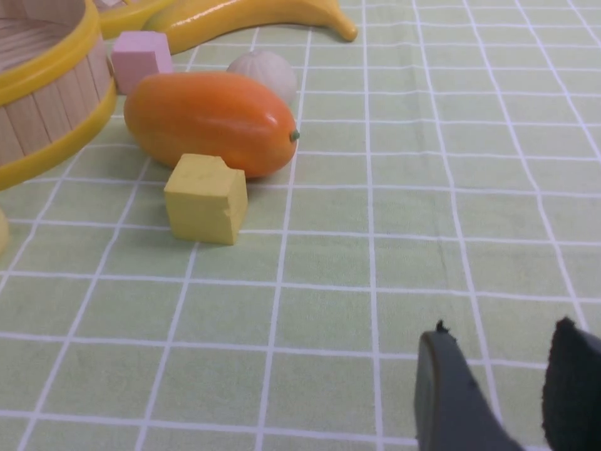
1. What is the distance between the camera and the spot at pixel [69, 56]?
36.8 cm.
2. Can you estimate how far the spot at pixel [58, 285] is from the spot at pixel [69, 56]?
15.6 cm.
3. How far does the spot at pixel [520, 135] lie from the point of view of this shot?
40.2 cm.
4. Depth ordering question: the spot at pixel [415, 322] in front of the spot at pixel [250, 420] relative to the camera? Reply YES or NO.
NO.
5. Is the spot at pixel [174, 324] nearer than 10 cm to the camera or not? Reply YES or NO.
NO.
